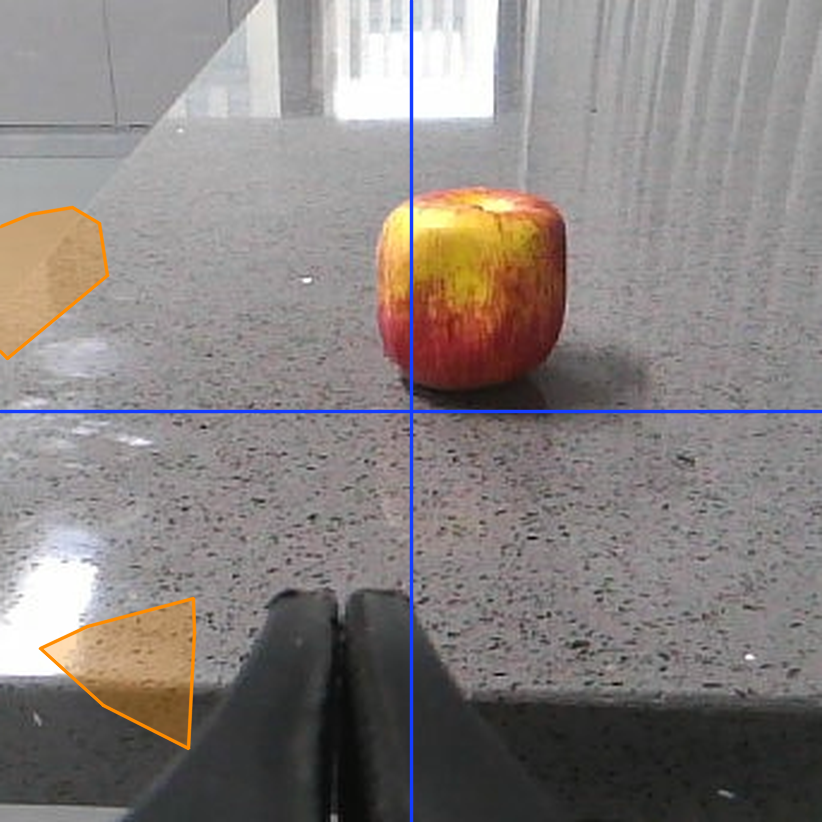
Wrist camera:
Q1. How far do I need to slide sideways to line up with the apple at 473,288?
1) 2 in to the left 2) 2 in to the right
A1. 2

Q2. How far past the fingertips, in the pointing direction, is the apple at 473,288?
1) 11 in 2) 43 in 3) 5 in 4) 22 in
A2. 1

